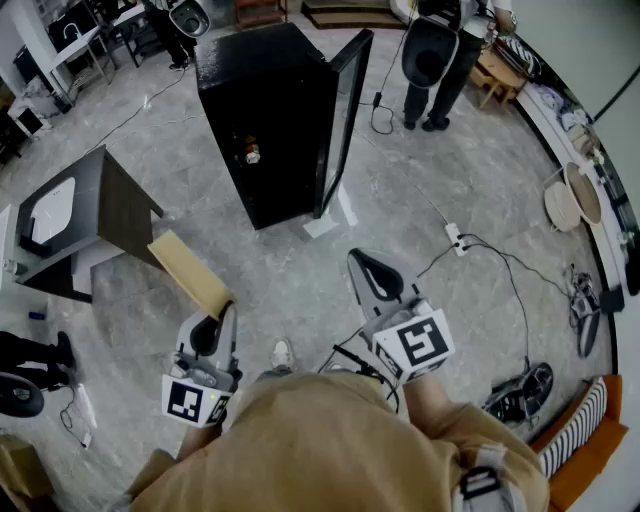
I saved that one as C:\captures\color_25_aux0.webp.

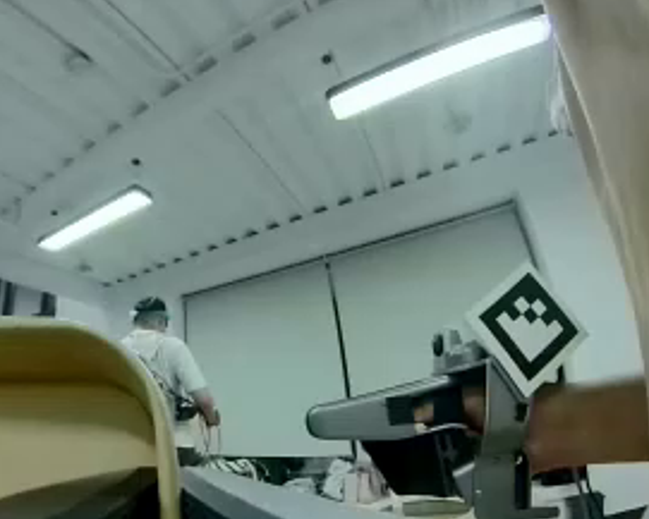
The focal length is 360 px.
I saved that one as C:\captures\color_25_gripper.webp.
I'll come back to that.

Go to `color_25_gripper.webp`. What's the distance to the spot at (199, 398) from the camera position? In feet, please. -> 5.3
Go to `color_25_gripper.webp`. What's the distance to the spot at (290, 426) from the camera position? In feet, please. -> 10.1
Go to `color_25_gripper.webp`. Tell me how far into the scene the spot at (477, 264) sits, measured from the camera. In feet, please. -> 10.5
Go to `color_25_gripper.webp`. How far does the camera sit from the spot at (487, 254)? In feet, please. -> 10.6
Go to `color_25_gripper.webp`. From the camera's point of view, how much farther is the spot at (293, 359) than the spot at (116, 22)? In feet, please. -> 6.4
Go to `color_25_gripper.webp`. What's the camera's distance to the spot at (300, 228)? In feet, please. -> 11.4
